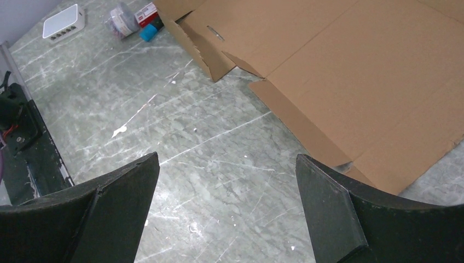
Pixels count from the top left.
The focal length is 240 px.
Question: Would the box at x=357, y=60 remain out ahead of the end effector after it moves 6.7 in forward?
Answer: yes

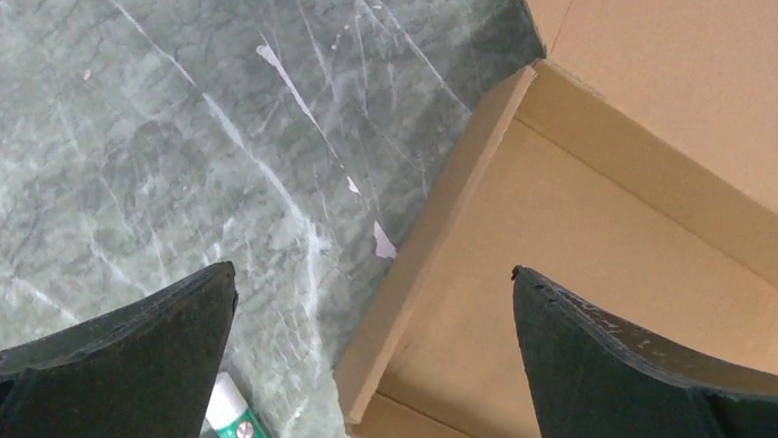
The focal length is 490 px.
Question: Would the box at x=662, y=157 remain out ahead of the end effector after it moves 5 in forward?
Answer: no

